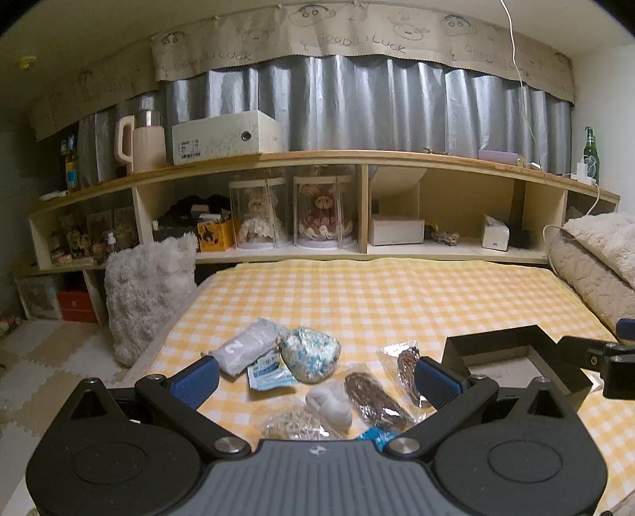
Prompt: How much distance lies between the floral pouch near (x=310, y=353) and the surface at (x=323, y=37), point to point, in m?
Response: 1.065 m.

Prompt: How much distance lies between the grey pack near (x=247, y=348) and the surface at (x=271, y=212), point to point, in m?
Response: 0.523 m.

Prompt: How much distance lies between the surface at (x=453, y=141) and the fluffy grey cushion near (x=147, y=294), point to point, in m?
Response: 1.180 m.

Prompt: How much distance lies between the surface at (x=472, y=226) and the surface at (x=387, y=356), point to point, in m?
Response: 0.789 m.

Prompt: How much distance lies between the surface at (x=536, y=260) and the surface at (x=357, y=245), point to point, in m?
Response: 0.621 m.

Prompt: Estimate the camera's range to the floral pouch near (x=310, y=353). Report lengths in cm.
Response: 44.5 cm.

